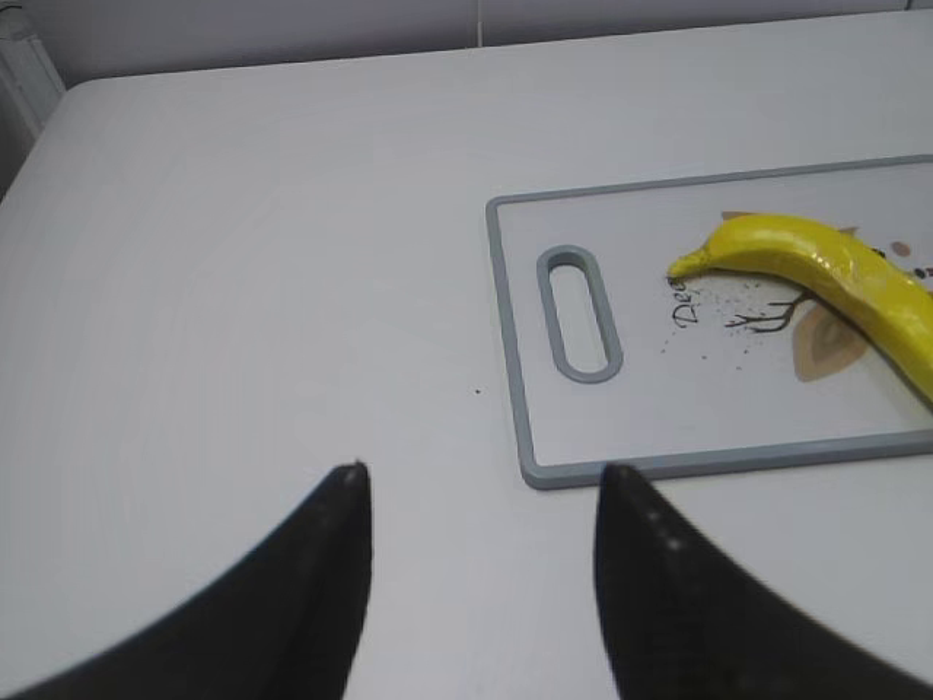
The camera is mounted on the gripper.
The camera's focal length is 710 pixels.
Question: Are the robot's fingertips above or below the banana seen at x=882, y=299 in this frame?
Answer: In the frame, the robot's fingertips are below the banana seen at x=882, y=299.

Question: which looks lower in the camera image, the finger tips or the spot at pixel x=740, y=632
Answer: In the camera image, the spot at pixel x=740, y=632 appears lower than the finger tips.

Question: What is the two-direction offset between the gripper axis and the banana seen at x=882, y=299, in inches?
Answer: Shift 8.7 inches to the right and 2.0 inches down.

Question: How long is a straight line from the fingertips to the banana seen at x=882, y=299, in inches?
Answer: It's 14.0 inches.

